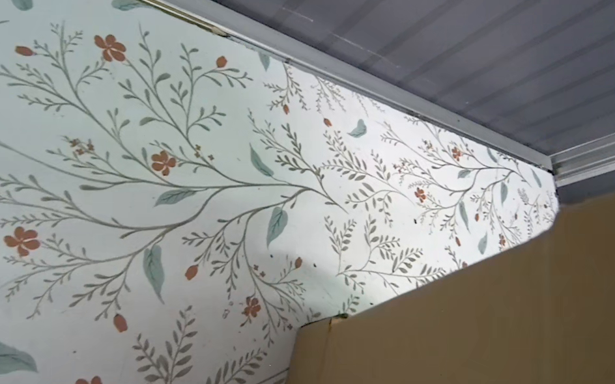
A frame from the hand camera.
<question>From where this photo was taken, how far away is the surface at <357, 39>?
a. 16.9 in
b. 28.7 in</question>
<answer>a.</answer>
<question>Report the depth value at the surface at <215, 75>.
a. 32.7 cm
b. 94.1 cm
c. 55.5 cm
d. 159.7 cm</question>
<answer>a.</answer>
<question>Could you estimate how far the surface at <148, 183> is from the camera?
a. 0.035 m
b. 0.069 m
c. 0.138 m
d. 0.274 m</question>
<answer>d.</answer>
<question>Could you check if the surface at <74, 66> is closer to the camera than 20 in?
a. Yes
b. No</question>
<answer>a.</answer>
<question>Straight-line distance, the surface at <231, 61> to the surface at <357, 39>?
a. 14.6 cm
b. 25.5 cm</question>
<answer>a.</answer>
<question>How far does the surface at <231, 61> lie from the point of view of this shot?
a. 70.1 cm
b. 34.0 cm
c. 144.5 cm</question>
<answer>b.</answer>
